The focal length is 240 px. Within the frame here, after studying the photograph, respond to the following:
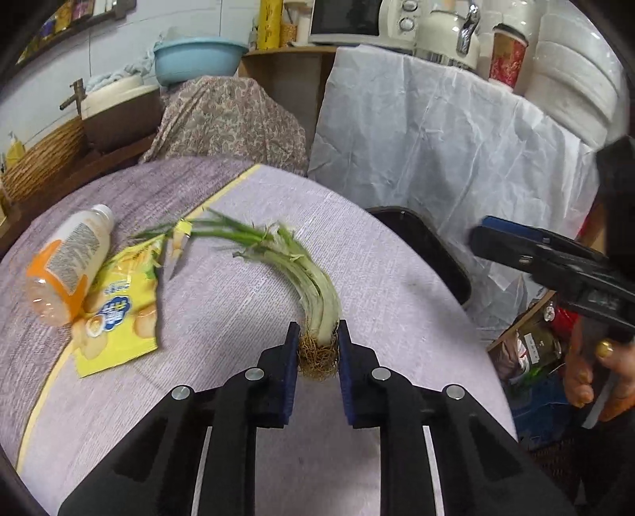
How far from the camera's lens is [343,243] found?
0.226m

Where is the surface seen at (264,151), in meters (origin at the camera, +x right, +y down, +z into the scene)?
(-0.183, -0.391, 0.754)

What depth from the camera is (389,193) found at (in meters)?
0.602

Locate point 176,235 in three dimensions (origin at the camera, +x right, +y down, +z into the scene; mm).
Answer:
(-123, -27, 184)

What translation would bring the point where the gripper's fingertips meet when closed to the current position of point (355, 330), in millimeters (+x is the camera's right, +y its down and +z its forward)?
(26, 11, 38)

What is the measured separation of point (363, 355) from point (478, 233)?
0.320 ft

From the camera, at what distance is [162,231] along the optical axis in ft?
0.705

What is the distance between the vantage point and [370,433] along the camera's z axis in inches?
4.71

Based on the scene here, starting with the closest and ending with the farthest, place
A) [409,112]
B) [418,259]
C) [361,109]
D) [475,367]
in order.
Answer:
[475,367]
[418,259]
[409,112]
[361,109]

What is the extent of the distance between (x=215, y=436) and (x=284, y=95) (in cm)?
126.5

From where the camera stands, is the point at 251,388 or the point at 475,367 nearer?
the point at 251,388

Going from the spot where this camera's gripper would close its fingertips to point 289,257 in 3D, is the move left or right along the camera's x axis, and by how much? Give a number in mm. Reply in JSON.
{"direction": "left", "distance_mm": 21}

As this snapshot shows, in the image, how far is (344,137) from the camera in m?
0.609

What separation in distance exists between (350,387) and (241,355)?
95 mm

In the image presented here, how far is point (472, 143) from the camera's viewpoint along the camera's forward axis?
38.2 centimetres

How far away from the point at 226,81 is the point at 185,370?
2.419 feet

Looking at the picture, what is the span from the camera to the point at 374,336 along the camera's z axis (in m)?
0.166

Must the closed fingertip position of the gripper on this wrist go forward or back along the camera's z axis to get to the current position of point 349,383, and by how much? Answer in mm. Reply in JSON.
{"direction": "back", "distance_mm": 51}

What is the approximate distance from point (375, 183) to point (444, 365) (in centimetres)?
55.0

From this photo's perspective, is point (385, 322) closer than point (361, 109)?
Yes

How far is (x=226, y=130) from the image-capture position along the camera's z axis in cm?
60.8

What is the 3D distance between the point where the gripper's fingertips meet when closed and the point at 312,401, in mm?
48

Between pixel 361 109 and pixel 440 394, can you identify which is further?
pixel 361 109

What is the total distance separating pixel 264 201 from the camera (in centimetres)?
26.0

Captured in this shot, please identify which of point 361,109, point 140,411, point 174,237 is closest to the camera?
point 140,411

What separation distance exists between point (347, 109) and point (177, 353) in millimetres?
660

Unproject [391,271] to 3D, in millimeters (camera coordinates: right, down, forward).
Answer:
(65, 5, 208)
